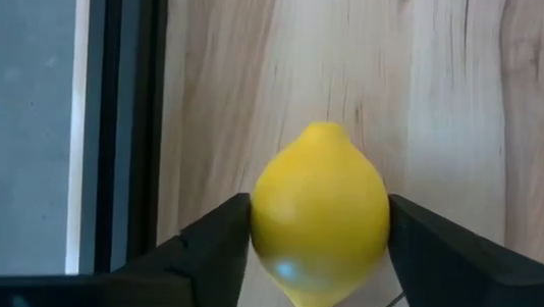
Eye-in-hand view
Q1. Is the smooth yellow lemon at [319, 221] nearer than 20 cm to the camera or not? Return JSON.
A1. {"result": true}

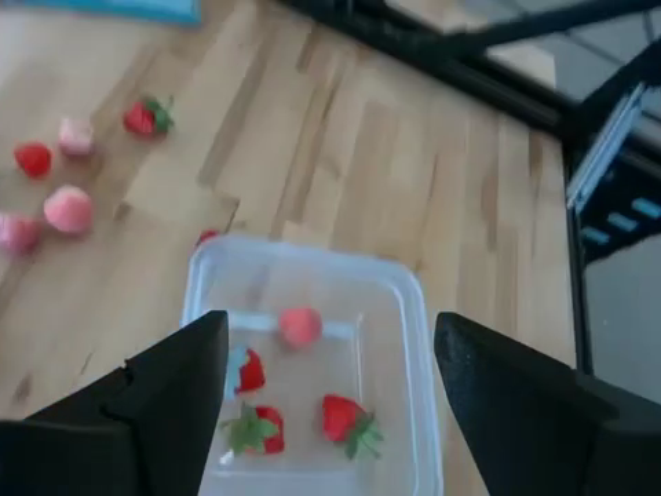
Q2. Is pixel [656, 42] nearer than 90 cm to the camera or not? Return JSON.
A2. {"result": true}

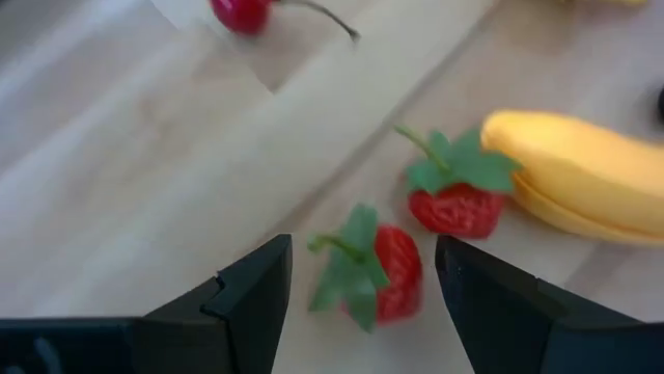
Q3. Is pixel [362, 193] nearer than 28 cm to the camera or not? Return JSON.
A3. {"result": true}

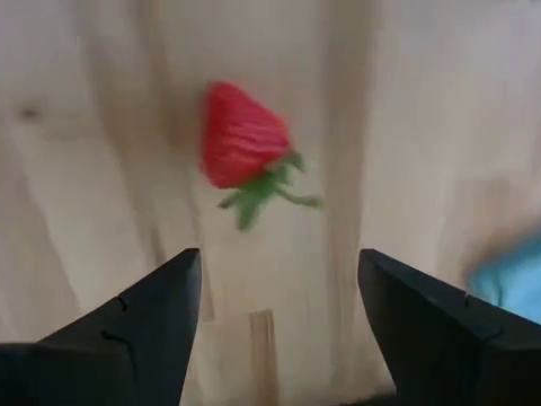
Q4. Is pixel [90, 128] nearer than 5 cm to the camera or not? Return JSON.
A4. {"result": false}

